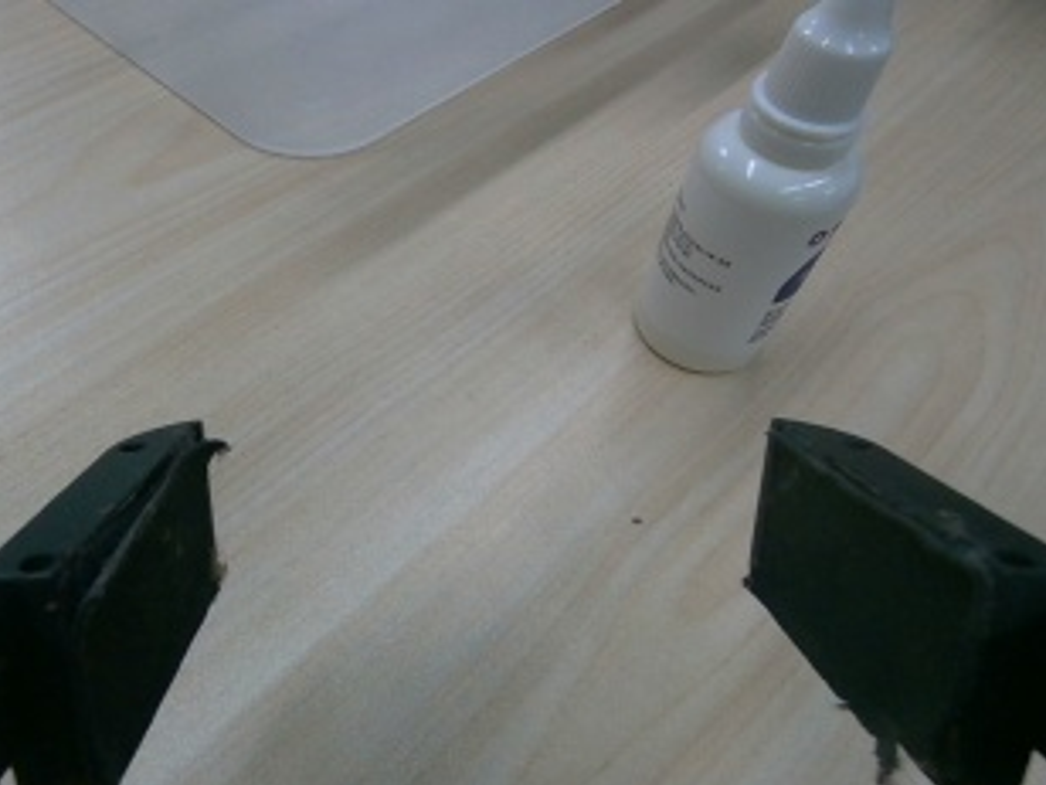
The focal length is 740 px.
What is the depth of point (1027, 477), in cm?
16.3
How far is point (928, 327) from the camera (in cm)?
18.8
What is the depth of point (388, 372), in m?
0.173
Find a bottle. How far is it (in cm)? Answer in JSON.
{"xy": [748, 219], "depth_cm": 14.2}
